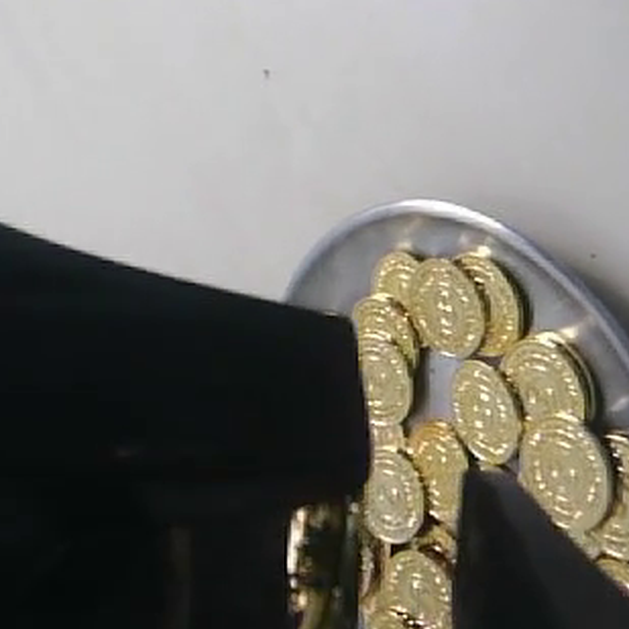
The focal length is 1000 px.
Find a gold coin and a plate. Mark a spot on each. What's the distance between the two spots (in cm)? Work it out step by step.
Gold coin: at (562, 456), depth ≈ 29.0 cm
Plate: at (332, 277), depth ≈ 37.0 cm
Difference across the image ≈ 8.3 cm
Depth difference = 37.0 − 29.0 = 8.0 cm
Distance = √(difference across the image² + depth difference²) = √(8.3² + 8.0²) = 11.5 cm
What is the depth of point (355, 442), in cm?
12.4
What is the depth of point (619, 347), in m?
0.26
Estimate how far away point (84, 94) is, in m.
0.54
